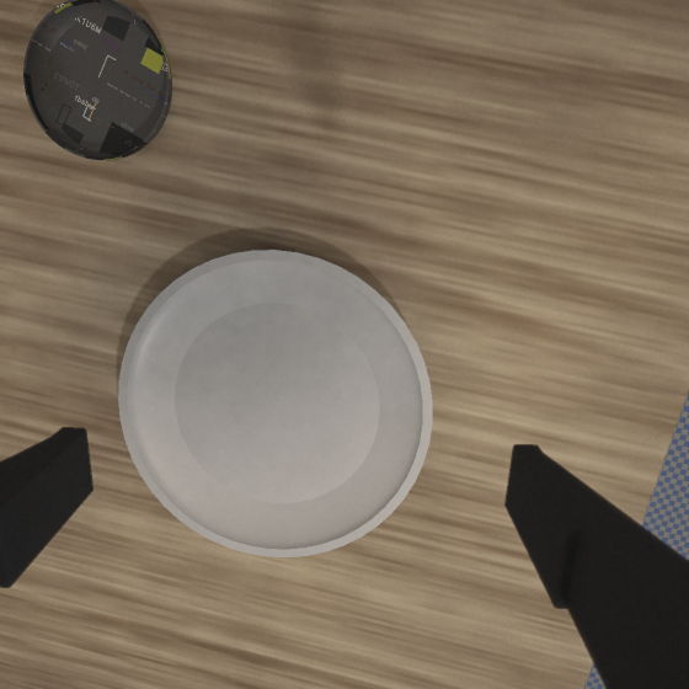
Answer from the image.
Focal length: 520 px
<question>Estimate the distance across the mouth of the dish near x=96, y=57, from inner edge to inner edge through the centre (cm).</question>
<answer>6.4 centimetres</answer>
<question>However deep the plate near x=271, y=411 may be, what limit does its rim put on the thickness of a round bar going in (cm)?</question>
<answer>14.1 centimetres</answer>
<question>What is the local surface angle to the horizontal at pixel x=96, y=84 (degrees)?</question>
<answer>0 deg</answer>
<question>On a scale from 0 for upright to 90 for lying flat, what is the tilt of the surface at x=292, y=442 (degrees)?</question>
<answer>90 deg</answer>
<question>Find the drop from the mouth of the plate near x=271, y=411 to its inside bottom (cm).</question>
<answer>0.8 centimetres</answer>
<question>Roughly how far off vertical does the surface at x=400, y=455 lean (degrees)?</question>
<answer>67 deg</answer>
